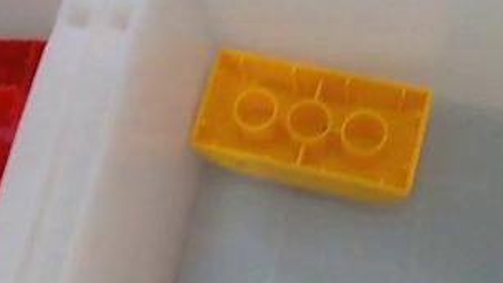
Input: What gripper opening do I need for the yellow-orange lego at column 308, row 126 in cm? Number only.
Output: 3.5
Input: Next: overall length of the yellow-orange lego at column 308, row 126. Report lengths in cm. Number only.
Output: 6.3
Input: Looking at this photo, what's the depth of the yellow-orange lego at column 308, row 126 in cm? Number only.
Output: 18.8
